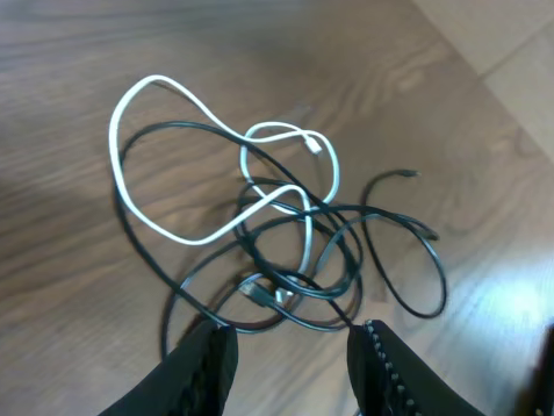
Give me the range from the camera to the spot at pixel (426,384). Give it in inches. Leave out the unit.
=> 2.4
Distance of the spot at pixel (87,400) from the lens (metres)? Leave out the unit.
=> 0.248
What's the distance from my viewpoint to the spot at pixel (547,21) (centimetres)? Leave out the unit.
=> 63.0
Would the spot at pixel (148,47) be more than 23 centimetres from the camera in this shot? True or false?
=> true
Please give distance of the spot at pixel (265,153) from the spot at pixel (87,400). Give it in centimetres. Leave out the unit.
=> 26.1
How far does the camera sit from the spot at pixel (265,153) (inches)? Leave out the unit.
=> 15.7
